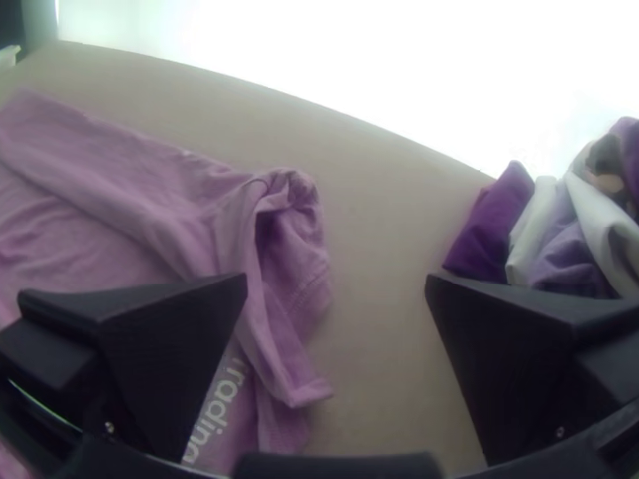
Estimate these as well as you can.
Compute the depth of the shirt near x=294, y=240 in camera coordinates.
Roughly 21.1 cm
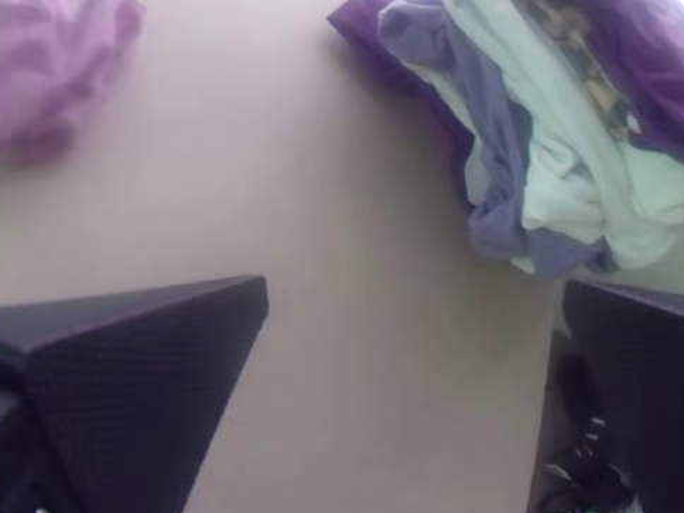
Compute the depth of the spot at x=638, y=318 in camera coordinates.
Roughly 7.2 cm
